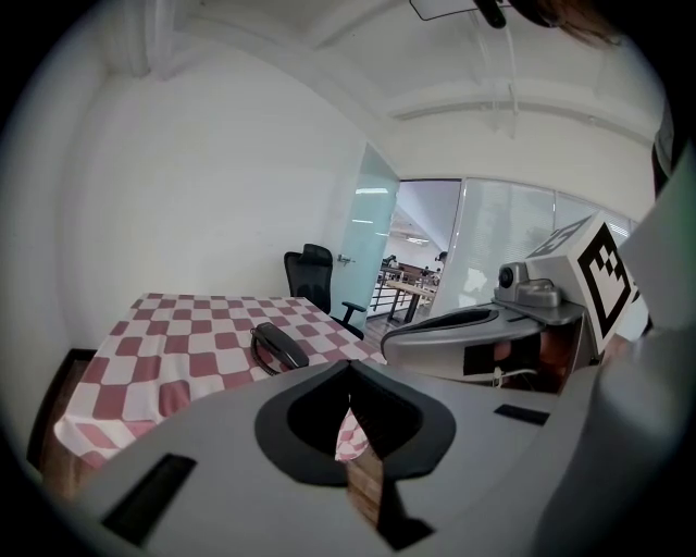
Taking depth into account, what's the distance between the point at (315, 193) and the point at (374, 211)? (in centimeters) ~85.7 cm
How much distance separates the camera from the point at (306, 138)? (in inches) ~45.8 in
